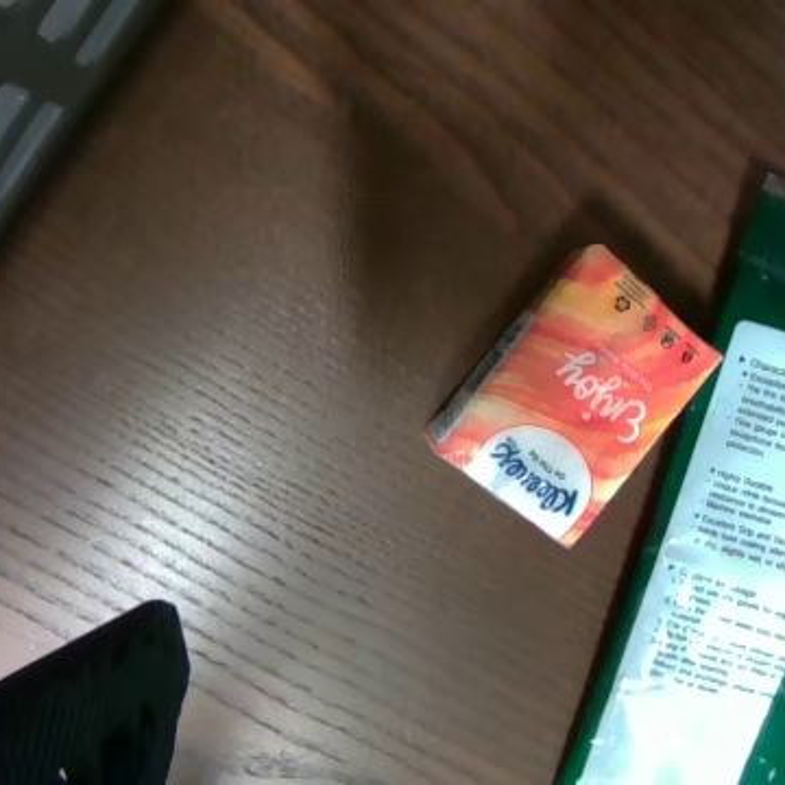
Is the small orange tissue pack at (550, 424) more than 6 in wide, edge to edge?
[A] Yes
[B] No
[B]

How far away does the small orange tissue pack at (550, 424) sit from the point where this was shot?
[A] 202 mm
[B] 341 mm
[A]

